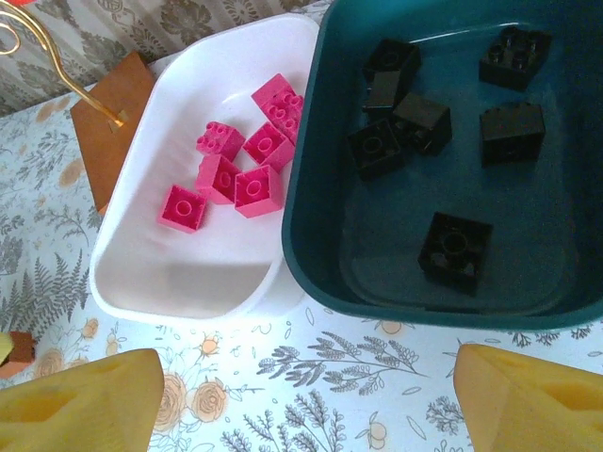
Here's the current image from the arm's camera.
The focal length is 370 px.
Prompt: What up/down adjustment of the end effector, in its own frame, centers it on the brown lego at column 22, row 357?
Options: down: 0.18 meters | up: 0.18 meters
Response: down: 0.18 meters

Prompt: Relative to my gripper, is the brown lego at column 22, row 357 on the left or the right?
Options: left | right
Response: left

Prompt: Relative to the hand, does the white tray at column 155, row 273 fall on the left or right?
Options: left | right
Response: left

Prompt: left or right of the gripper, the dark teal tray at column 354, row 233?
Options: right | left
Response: right

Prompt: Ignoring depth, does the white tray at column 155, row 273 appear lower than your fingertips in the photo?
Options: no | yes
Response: no

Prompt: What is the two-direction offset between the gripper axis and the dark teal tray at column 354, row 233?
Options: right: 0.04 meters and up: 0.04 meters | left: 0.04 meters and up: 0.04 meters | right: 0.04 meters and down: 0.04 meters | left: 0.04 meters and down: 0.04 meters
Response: right: 0.04 meters and down: 0.04 meters

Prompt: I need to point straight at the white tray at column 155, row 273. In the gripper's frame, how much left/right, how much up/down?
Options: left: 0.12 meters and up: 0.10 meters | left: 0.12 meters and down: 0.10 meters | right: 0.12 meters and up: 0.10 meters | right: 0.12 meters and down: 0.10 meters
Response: left: 0.12 meters and down: 0.10 meters

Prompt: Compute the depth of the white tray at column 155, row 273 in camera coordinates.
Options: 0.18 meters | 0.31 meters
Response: 0.31 meters

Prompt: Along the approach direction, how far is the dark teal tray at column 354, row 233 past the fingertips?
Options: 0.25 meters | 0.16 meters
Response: 0.16 meters

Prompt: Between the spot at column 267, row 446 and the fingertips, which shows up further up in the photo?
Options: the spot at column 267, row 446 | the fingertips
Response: the fingertips

